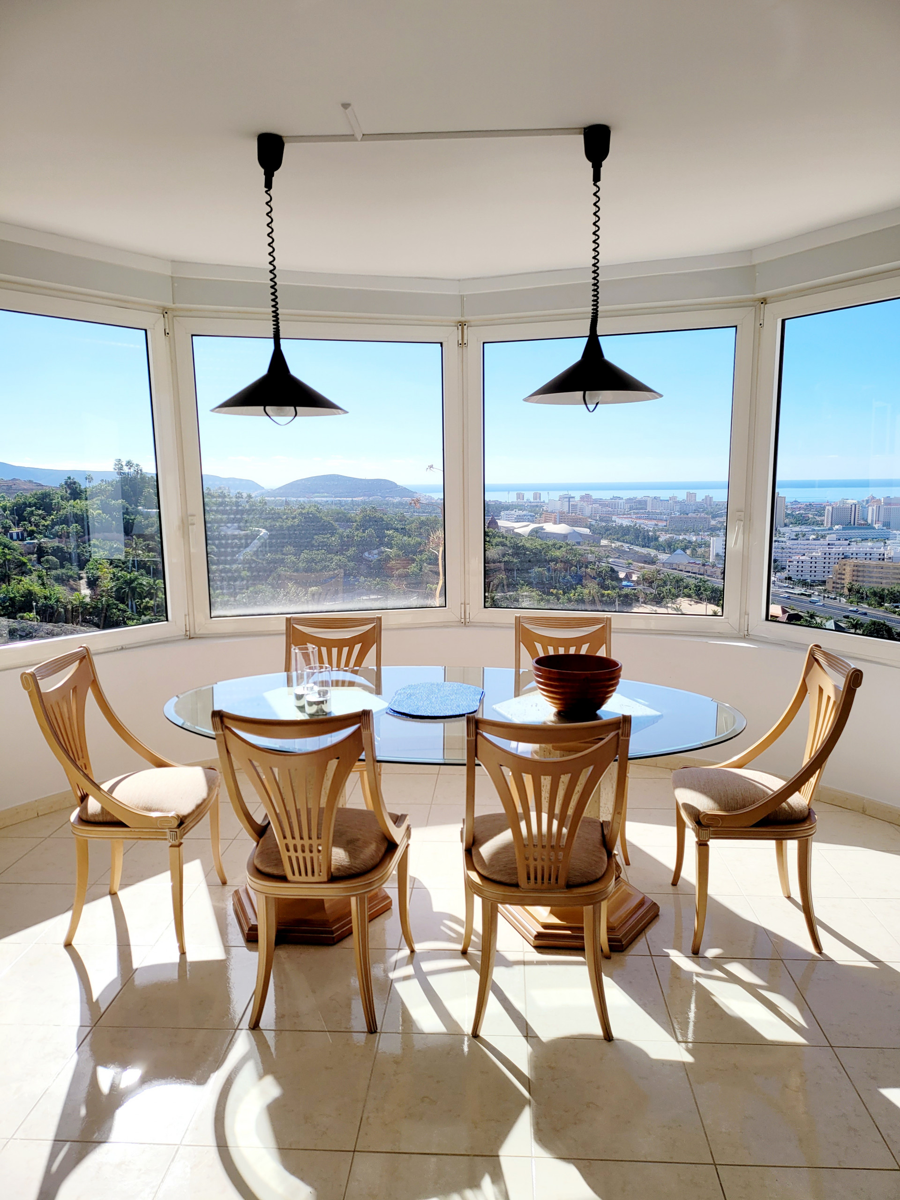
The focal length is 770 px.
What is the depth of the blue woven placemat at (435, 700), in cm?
276.2
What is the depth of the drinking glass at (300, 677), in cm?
268.4
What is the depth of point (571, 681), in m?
2.488
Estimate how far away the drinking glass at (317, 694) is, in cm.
265.4
